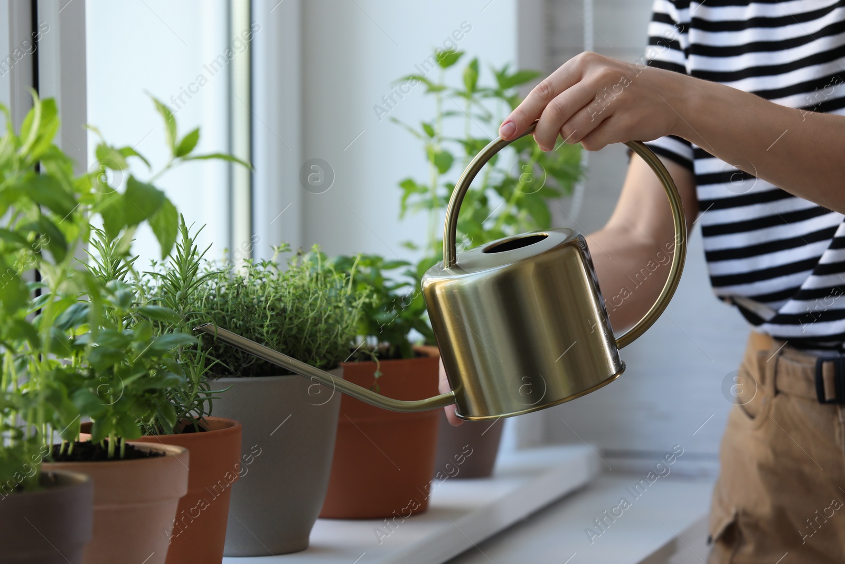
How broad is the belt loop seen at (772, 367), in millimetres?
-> 13 millimetres
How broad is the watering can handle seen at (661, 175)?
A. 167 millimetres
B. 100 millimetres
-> A
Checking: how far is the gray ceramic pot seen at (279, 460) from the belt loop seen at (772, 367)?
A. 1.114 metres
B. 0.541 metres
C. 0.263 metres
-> B
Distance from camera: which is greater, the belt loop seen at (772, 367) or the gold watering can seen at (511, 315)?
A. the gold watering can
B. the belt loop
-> B
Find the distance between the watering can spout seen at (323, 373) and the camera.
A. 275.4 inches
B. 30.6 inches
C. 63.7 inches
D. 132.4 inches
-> B
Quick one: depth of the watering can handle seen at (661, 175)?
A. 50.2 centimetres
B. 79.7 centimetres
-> B
